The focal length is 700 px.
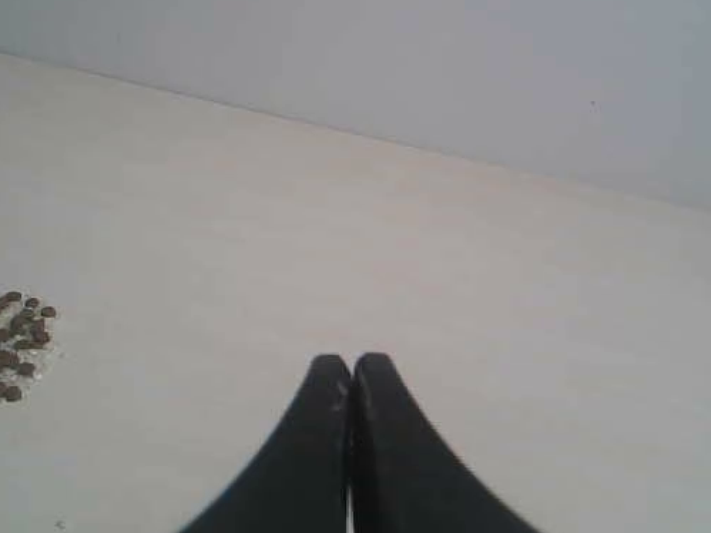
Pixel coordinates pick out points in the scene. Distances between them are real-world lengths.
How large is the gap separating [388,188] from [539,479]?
0.296 metres

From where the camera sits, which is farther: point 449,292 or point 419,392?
point 449,292

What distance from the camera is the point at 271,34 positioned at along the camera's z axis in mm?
646

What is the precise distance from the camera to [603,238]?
0.580m

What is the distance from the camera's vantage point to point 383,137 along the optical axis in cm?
68.1

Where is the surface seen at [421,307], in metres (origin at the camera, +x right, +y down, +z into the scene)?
(0.043, 0.027, 0.467)

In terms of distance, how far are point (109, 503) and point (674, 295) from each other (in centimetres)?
40.9

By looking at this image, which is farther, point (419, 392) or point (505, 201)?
point (505, 201)

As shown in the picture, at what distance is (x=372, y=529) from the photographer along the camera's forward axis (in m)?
0.086

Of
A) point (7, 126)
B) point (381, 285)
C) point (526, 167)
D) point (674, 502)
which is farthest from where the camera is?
point (526, 167)

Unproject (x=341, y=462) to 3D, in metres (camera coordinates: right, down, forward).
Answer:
(-0.002, 0.023, 0.086)

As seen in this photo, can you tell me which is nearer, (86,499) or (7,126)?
(86,499)

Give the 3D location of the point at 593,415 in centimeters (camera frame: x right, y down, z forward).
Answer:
(13.5, 8.4, 41.0)

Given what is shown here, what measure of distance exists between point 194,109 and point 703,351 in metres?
0.481

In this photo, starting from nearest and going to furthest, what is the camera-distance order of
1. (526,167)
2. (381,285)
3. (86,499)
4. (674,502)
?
(86,499) < (674,502) < (381,285) < (526,167)

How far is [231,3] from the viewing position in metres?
0.637

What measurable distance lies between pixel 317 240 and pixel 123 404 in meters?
0.197

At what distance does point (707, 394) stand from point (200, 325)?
1.014 ft

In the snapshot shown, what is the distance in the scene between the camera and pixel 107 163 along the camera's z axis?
56.3 cm

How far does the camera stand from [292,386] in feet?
1.276

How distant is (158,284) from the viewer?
1.459ft

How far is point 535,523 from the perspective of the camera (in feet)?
1.126

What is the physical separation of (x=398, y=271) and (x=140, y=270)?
17.4 centimetres
